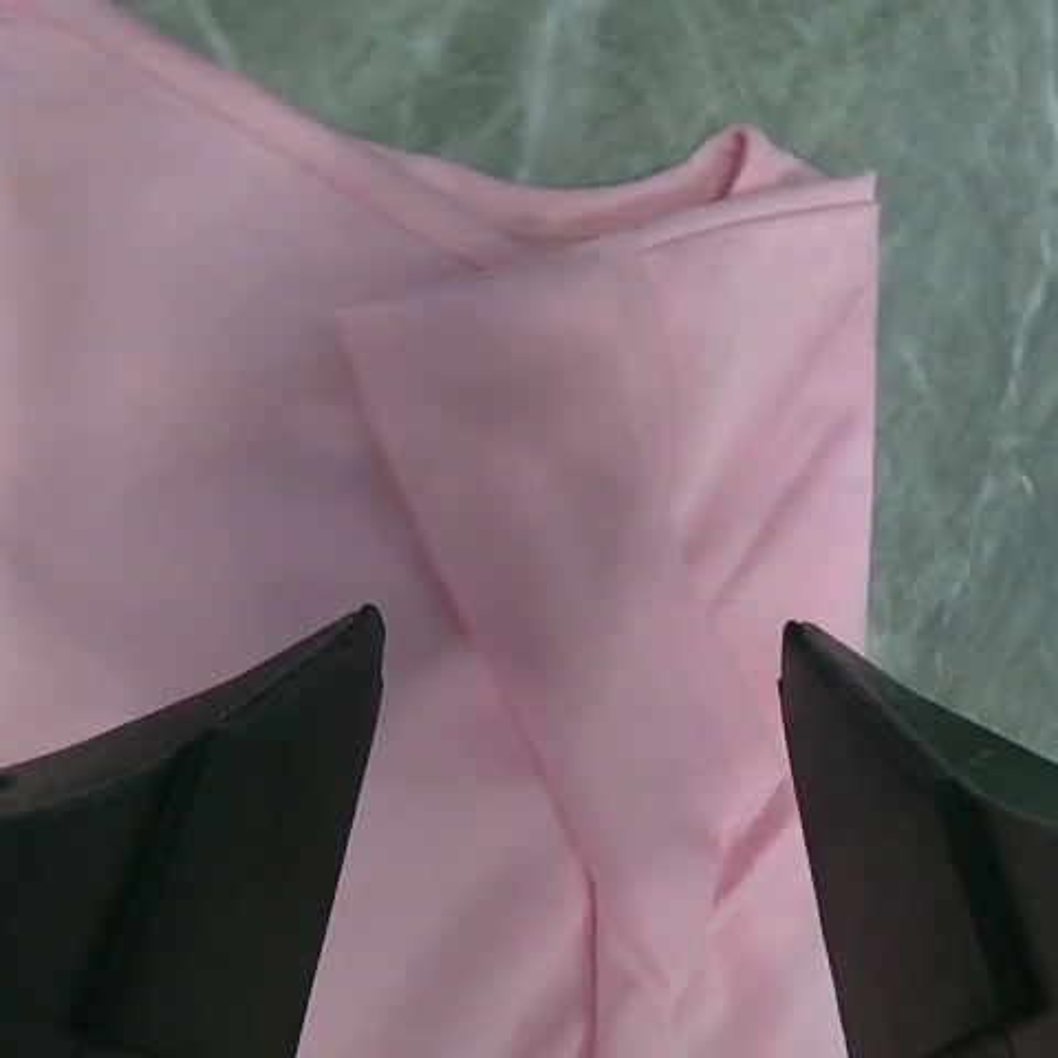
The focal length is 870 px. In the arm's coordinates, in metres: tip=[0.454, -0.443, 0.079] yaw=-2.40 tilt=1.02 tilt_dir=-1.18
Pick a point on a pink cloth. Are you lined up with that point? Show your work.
Pink cloth: pixel (292, 373)
Going straight down, the gripper lands at: (472, 621)
Gap right in the image: about -0.042 m
Gap up in the image: about 0.052 m
Image right, in the arm's axes = (cos(yaw), sin(yaw)) = (cos(-2.40), sin(-2.40)) = (-0.737, -0.675)
Image up, in the arm's axes = (-sin(yaw), cos(yaw)) = (0.675, -0.737)
Move = gap right * image right + gap up * image up = -0.042 * (-0.737, -0.675) + 0.052 * (0.675, -0.737) = (0.066, -0.010) m
New position = tip + move = (0.454, -0.443) + (0.066, -0.010) = (0.520, -0.453) m
Length of the move = sqrt(0.066^2 + (-0.010)^2) = 0.067 m
Lined up (within 0.02 m)? 0.067 >= 0.02, so no
